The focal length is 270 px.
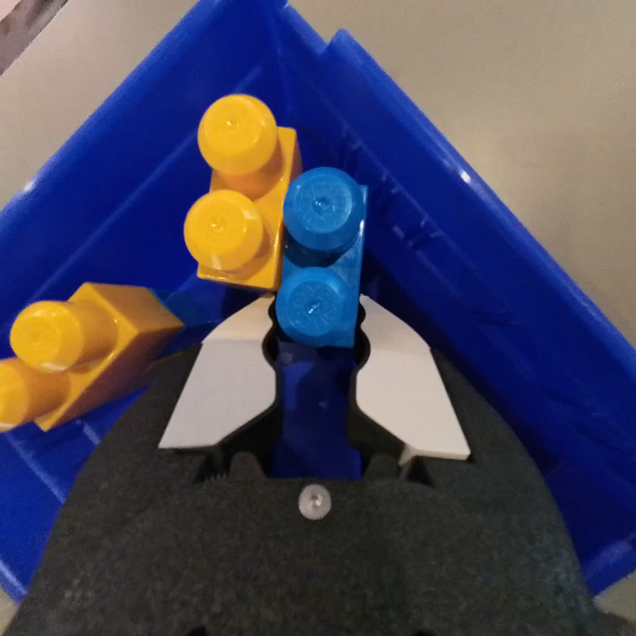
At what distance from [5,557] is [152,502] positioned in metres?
0.11

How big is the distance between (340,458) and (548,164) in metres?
0.24

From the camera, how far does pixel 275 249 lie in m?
0.10

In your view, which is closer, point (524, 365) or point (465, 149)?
point (524, 365)

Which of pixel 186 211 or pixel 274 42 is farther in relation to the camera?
pixel 186 211

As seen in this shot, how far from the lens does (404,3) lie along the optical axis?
171 mm

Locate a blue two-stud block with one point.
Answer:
[321, 265]

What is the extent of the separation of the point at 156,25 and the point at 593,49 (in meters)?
0.28

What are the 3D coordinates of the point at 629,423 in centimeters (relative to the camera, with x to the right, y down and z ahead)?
(11.0, 3.7, 9.5)

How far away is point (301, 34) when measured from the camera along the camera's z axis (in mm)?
88

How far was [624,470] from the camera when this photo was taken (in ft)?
0.39

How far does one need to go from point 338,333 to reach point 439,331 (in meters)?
0.11

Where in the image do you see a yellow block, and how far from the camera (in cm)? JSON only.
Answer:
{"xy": [240, 213], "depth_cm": 8.3}

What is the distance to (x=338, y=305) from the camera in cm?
8.8

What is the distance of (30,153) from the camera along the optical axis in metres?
0.20

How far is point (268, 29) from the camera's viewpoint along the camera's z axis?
0.310ft

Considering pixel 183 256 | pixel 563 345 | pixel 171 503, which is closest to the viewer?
pixel 171 503

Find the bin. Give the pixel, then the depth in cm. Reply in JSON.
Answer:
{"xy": [482, 275], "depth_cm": 10.3}

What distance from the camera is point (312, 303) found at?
0.09 meters

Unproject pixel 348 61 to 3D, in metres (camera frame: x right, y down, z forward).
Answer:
(0.009, -0.077, 0.080)
